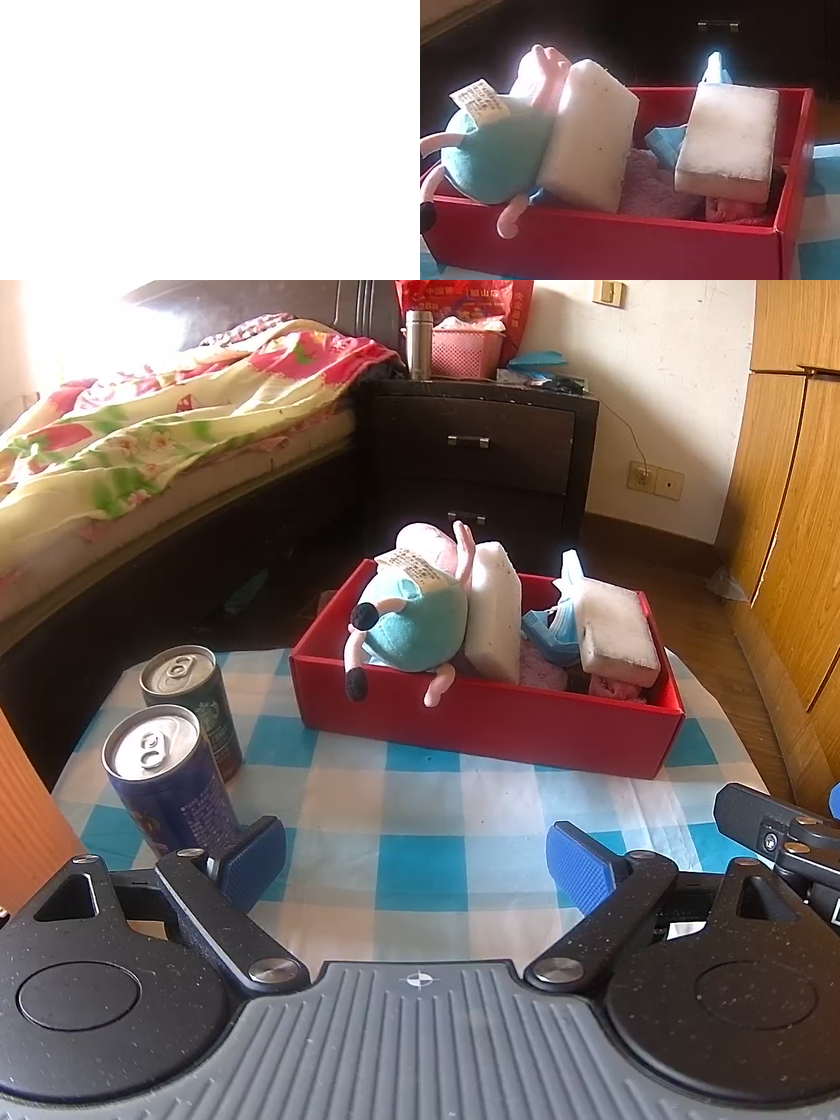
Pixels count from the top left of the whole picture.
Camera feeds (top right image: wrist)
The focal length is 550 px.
Input: Find the true width of the white sponges located at 731,139.
(a) 0.7 in (b) 0.4 in (c) 1.3 in (d) 2.3 in
Output: d
Input: What distance separates the white sponges located at 731,139 from the camera?
(a) 9.7 in (b) 14.1 in
Output: b
